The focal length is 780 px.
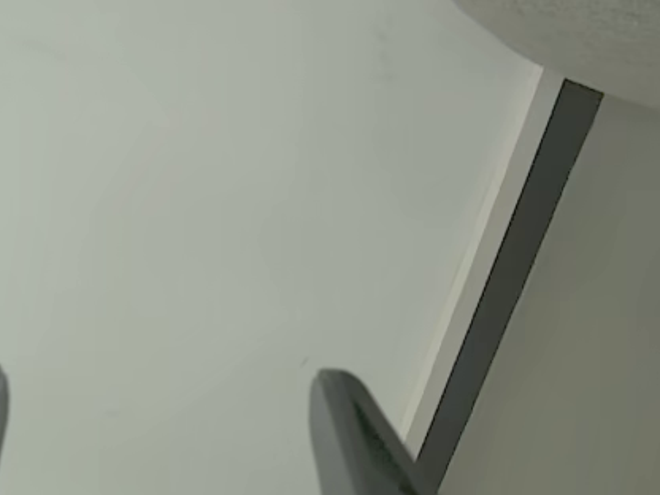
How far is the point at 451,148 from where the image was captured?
0.74m

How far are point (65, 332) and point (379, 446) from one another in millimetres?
635

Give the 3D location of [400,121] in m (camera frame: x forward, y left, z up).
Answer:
(0.712, -0.056, 0.107)

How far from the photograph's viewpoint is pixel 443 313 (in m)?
0.80

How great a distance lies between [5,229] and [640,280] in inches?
20.58

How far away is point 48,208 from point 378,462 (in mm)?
596

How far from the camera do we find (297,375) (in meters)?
0.78

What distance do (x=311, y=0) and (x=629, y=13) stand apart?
39.8cm

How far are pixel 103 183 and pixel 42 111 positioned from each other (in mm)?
77

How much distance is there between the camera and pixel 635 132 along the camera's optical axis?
720mm

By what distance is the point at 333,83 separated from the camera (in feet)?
2.23

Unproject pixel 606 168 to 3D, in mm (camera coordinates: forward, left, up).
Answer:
(743, -232, 65)

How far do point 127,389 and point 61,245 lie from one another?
161 mm

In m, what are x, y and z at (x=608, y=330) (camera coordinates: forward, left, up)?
(0.709, -0.229, -0.072)

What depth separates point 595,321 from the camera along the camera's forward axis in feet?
2.38

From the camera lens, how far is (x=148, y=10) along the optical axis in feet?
1.99

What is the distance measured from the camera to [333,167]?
27.84 inches

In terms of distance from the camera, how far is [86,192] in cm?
64.0
